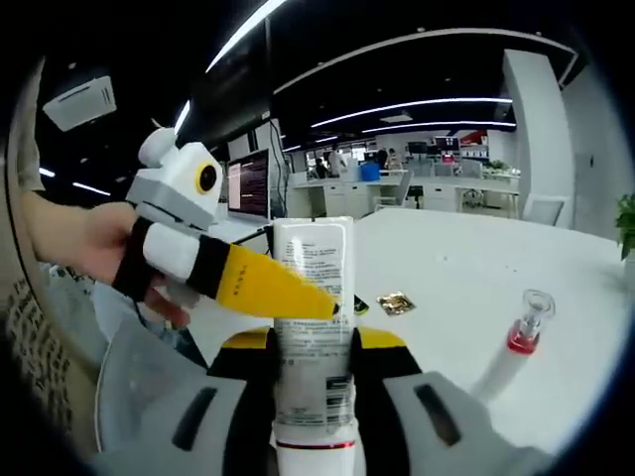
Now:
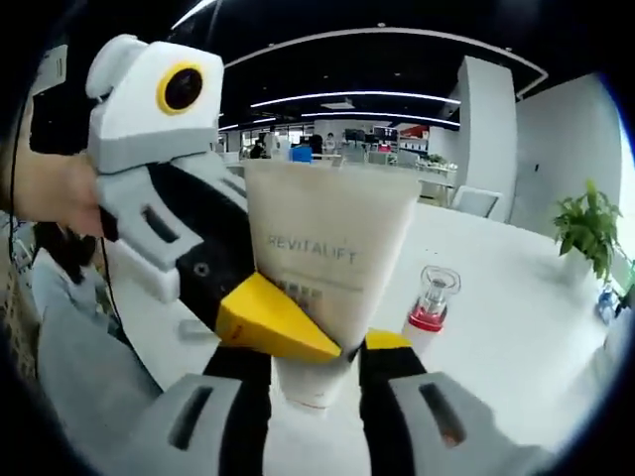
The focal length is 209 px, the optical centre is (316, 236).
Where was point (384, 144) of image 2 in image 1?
[447, 154]
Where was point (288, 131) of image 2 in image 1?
[351, 148]
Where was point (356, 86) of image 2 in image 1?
[410, 97]
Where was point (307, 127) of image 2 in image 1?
[369, 143]
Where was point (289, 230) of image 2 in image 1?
moved
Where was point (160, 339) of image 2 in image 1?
hidden
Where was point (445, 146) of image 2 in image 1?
[505, 150]
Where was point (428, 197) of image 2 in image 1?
[495, 208]
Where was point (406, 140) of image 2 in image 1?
[467, 148]
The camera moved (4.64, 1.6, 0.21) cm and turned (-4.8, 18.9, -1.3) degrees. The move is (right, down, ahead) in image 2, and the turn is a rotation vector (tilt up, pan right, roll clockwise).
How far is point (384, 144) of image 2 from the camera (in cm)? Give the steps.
In image 1: (447, 154)
Lens distortion: too large to triangulate
Estimated depth ≈ 456.5 cm
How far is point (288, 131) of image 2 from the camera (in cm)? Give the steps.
In image 1: (351, 148)
Lens distortion: too large to triangulate
Estimated depth ≈ 532.0 cm
